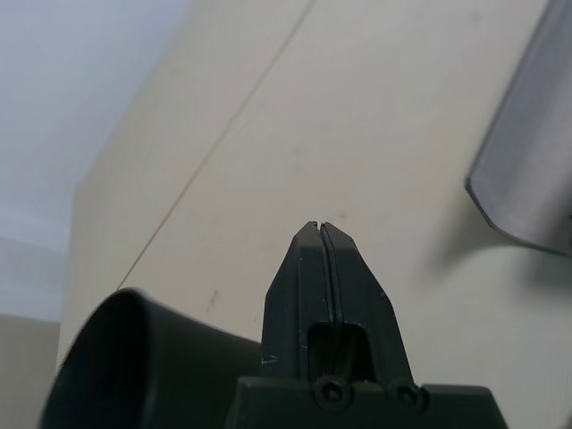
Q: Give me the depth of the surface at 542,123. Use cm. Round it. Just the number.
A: 14
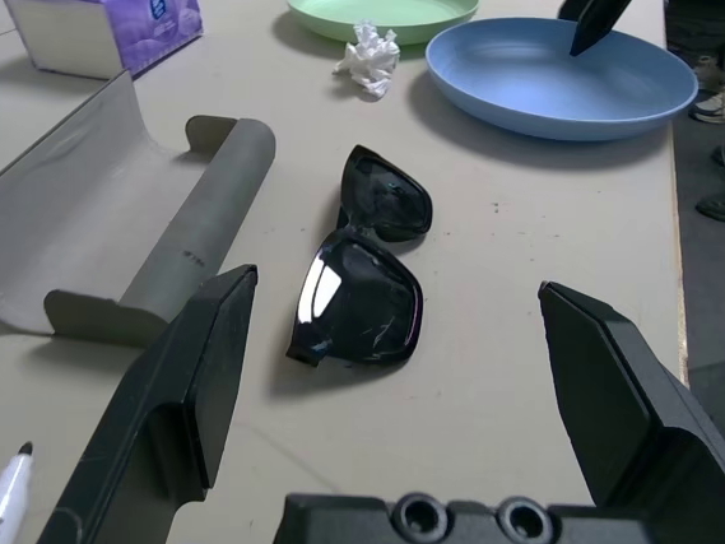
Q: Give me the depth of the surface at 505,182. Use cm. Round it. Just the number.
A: 30
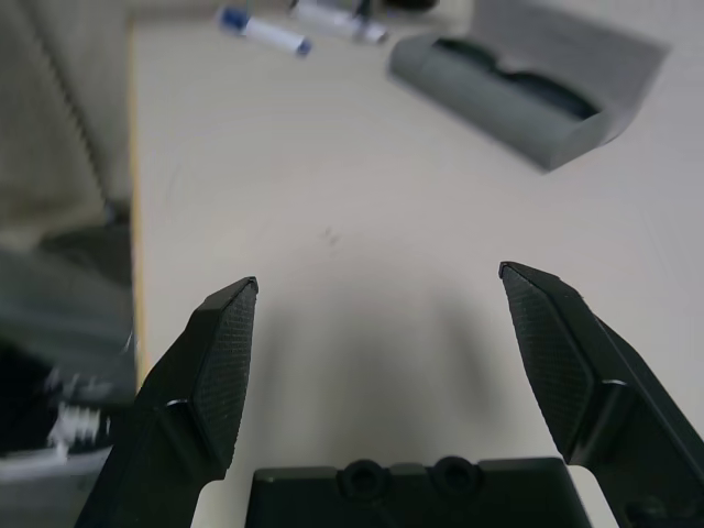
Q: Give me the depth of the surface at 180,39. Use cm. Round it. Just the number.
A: 35
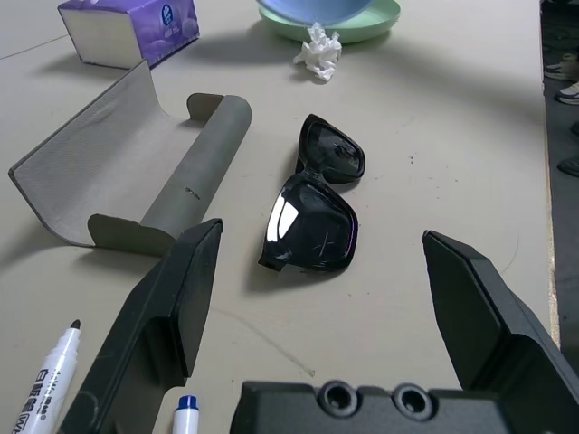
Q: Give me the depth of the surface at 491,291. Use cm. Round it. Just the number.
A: 9
